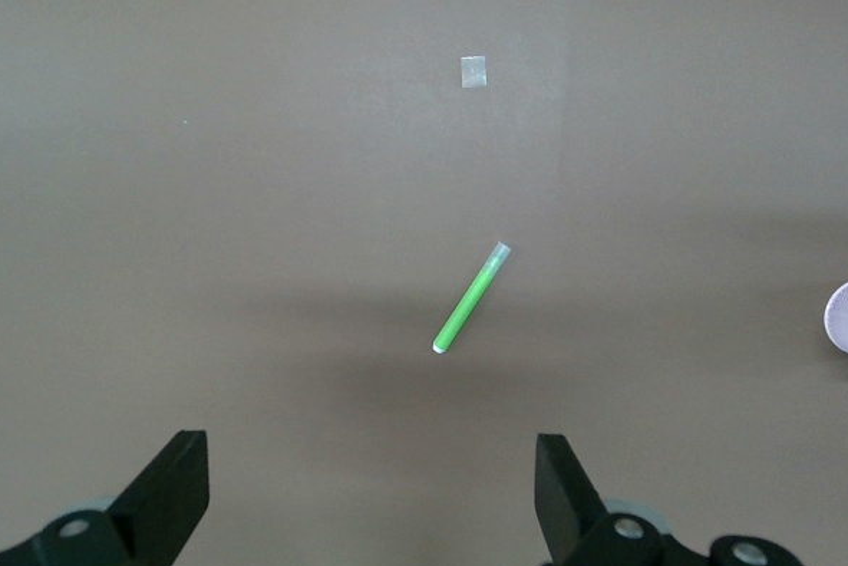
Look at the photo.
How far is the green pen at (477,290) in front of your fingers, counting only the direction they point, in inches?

15.8 inches

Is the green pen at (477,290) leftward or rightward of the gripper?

right

